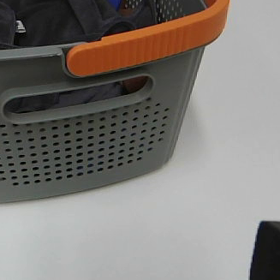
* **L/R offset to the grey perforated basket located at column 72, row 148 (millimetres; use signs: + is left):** 9
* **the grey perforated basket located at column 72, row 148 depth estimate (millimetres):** 370
